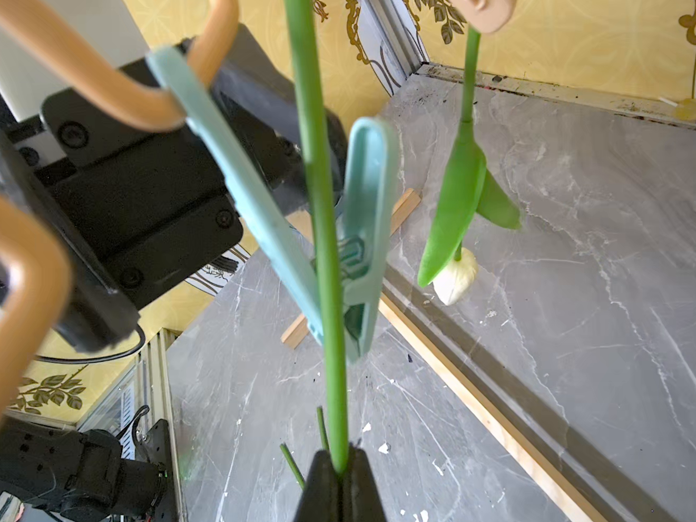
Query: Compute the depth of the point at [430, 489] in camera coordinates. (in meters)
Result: about 0.328m
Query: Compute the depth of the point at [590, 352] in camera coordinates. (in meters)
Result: about 0.317m
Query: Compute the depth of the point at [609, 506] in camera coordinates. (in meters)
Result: about 0.263m
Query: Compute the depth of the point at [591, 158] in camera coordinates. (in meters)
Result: about 0.408m
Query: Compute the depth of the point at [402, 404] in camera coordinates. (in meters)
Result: about 0.382m
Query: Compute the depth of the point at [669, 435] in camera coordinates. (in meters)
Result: about 0.265m
